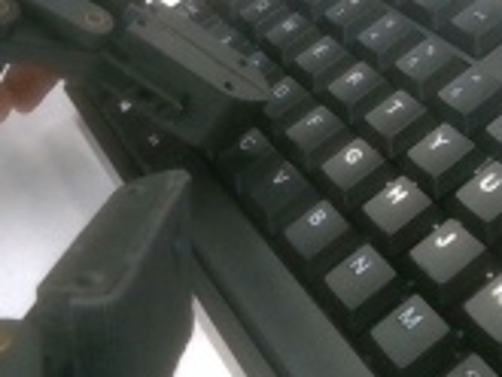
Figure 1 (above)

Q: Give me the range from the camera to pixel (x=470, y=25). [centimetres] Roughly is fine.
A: 19
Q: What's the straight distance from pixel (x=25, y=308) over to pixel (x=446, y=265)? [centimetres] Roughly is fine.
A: 14
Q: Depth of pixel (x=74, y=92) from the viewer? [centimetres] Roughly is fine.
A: 25
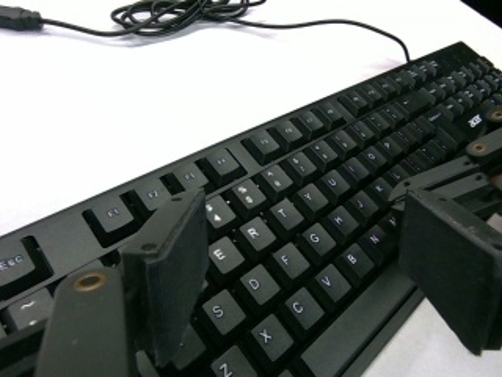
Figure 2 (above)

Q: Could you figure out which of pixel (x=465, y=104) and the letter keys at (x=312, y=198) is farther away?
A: pixel (x=465, y=104)
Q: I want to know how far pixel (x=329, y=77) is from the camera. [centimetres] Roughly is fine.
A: 28
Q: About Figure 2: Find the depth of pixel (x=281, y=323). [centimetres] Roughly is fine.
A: 14
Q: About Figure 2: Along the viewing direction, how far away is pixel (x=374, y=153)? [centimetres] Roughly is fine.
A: 21
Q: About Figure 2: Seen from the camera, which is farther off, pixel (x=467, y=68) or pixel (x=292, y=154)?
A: pixel (x=467, y=68)
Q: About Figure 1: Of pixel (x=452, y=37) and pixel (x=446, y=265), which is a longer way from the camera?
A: pixel (x=452, y=37)
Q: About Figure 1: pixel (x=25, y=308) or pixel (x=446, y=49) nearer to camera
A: pixel (x=446, y=49)
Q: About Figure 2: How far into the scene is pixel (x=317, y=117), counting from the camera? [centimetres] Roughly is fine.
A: 22
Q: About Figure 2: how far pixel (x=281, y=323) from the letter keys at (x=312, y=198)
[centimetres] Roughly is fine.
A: 6
